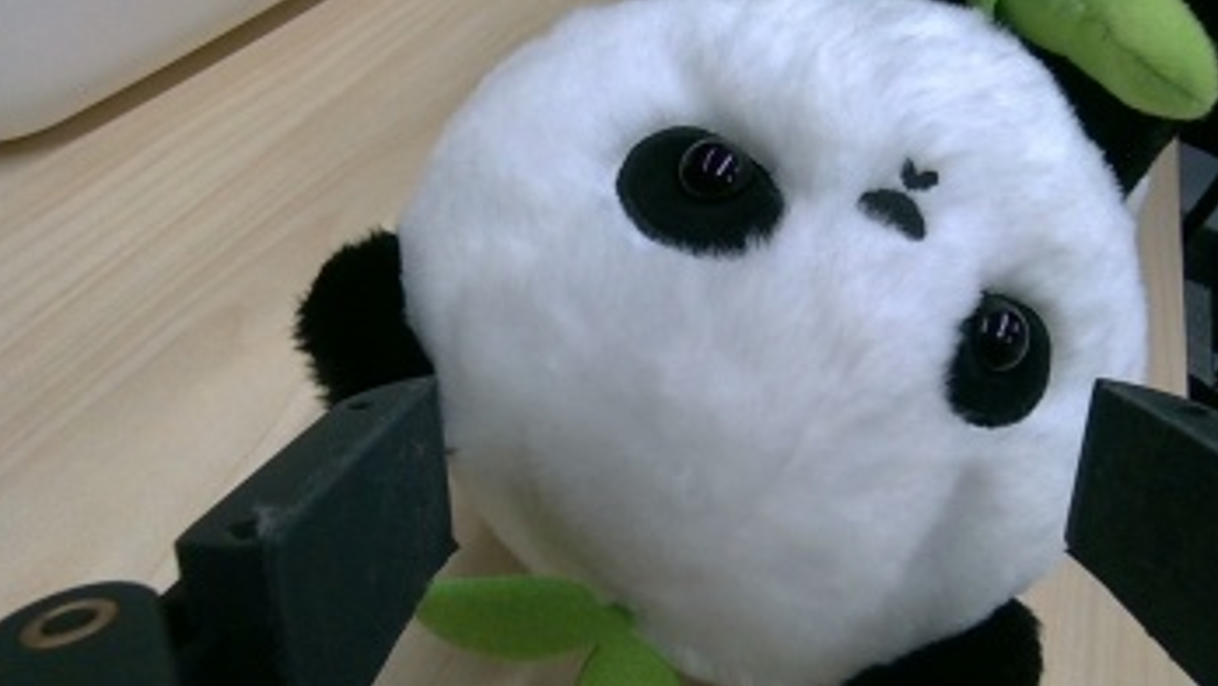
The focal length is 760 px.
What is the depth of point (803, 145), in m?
0.10
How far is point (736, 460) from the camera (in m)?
0.10
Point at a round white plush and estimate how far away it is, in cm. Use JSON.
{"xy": [722, 460], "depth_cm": 10.1}
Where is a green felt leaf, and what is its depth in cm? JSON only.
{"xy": [505, 617], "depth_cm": 11.5}
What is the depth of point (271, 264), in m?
0.20
